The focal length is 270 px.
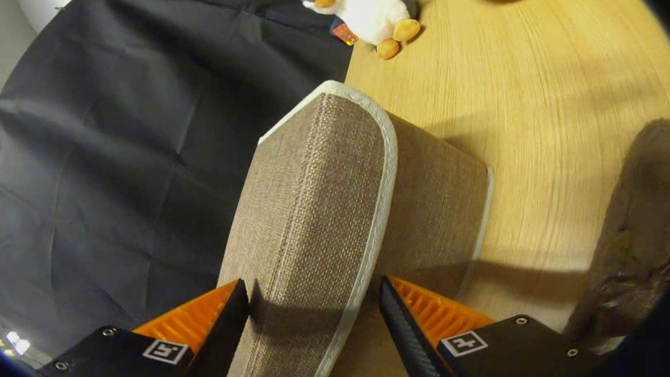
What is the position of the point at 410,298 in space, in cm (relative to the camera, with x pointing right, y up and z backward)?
(4.0, -6.6, -12.7)

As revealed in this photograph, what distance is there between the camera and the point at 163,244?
2.444ft

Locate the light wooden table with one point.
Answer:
(542,80)

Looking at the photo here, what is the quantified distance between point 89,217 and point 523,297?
1098 mm

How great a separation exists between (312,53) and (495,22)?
0.748 metres

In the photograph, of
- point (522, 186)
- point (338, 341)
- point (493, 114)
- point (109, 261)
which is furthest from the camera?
point (109, 261)

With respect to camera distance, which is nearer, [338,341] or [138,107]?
[338,341]

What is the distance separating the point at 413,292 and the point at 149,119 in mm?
948

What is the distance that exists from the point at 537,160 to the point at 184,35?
1.093 meters

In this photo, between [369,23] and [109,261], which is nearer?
[369,23]

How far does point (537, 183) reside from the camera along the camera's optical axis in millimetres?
184

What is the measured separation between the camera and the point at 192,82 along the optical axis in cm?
77.1

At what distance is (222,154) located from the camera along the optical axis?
82.1 cm

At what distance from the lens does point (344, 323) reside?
0.432 ft

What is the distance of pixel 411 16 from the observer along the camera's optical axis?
367 mm

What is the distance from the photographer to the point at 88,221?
0.634 meters

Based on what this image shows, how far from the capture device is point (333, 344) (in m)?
0.128

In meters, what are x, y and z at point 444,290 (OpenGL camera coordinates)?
(0.089, -0.095, -0.192)
